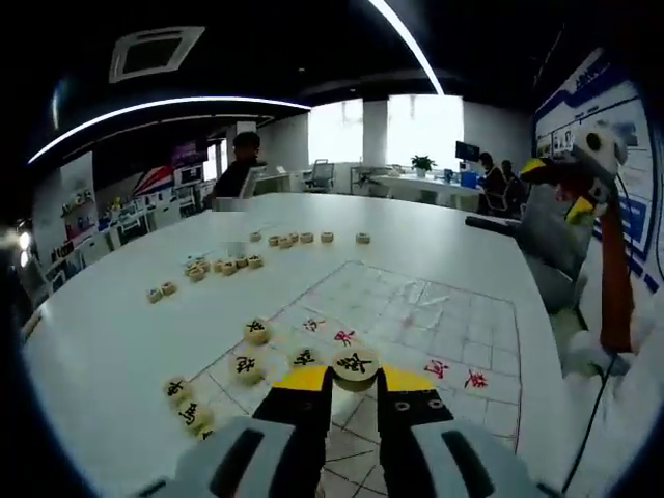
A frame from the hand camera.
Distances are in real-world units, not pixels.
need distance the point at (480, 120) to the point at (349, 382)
497.4 centimetres.

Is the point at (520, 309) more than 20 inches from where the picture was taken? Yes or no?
No.

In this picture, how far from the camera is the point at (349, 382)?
10.3 centimetres.

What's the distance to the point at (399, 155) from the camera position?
419.8 centimetres.

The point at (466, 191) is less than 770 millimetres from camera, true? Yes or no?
No.

